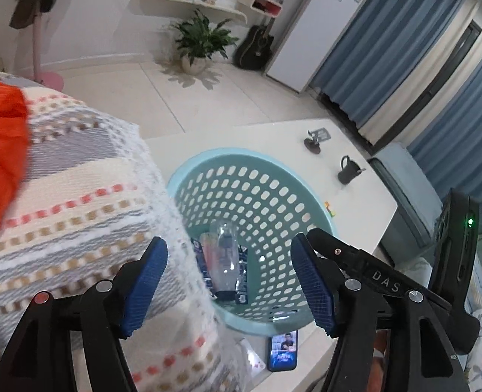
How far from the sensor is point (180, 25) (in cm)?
136.0

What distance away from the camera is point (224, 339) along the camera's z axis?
142mm

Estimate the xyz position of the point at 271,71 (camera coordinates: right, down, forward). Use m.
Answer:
(0.345, -1.342, 2.238)

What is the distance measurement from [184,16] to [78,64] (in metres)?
0.92

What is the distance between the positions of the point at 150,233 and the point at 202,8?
1.97 m

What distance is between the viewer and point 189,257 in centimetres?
17.4

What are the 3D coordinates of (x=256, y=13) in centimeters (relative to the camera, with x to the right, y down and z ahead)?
(18.1, -174.1, 171.6)

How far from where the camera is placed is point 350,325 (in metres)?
0.06

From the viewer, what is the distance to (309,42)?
1.90 metres

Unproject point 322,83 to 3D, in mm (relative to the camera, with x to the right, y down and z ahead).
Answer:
(998, -1332, 2423)

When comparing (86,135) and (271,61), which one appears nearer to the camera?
(86,135)

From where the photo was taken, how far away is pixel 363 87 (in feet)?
6.70

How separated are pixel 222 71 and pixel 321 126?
4.118 ft

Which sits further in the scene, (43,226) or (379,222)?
(379,222)

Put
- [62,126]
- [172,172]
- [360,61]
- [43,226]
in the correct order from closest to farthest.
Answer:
1. [43,226]
2. [62,126]
3. [172,172]
4. [360,61]

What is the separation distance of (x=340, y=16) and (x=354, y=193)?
6.224 ft

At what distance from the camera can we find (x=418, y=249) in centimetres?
119.5

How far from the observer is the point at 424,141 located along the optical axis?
177.3cm

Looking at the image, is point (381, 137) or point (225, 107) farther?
point (381, 137)

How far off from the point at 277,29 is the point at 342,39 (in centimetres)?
74.6

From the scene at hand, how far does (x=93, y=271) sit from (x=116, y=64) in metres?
1.86

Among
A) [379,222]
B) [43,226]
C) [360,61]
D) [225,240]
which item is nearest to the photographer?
[43,226]

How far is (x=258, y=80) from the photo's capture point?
2168 mm
